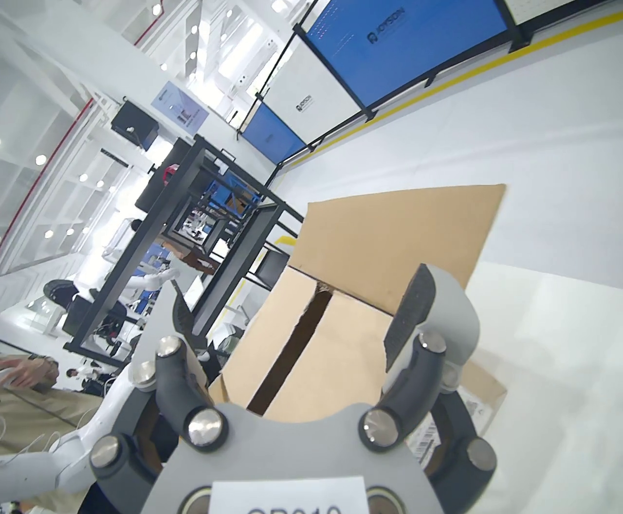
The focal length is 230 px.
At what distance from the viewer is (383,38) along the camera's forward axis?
1.810 meters

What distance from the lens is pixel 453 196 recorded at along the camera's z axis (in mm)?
192

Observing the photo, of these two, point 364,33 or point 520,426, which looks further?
point 364,33

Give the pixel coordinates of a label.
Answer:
(428, 428)

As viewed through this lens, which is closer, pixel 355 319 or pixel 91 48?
pixel 355 319

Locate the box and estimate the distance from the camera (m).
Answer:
[312,350], 0.249 m

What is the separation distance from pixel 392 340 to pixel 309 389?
0.172 m

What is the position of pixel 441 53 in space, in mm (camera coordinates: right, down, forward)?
(1019, -1601, 1710)

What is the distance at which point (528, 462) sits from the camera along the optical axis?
198 mm

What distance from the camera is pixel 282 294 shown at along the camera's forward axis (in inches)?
14.70

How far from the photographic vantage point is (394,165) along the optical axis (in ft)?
5.822

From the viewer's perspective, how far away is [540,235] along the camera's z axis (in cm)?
82.3

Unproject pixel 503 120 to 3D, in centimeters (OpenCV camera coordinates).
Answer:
(105.4, -75.3, 121.3)

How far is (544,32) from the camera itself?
1.254 m

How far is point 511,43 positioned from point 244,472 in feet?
8.102

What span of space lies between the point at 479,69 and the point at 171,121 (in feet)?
14.533

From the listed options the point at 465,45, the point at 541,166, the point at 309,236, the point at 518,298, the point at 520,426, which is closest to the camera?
the point at 520,426

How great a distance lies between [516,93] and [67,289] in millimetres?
2938

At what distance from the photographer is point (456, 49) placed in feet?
5.354
